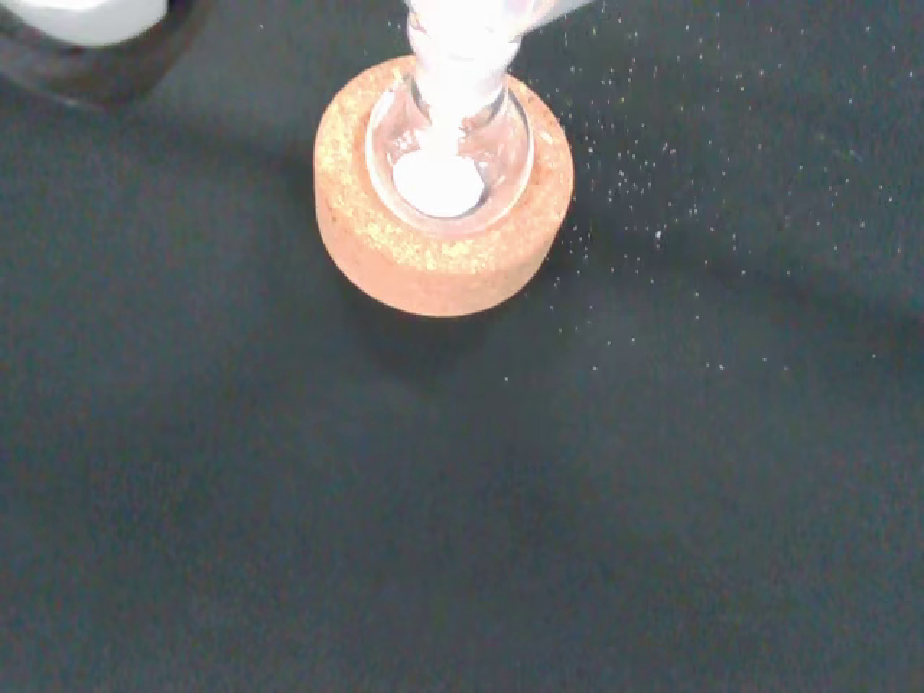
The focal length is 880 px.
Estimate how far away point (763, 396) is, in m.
0.285
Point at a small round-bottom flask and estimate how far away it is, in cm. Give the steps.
Position in the image: (448, 136)
Edges: (379, 100), (532, 157)
Apparent span = √((532 - 379)² + (157 - 100)²) = 163 px
Actual span ≈ 4.8 cm
Distance from the camera = focal length · actual span / apparent span = 880 · 4.8 / 163 = 25.9 cm
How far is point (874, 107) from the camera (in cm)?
33.9
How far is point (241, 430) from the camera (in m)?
0.254
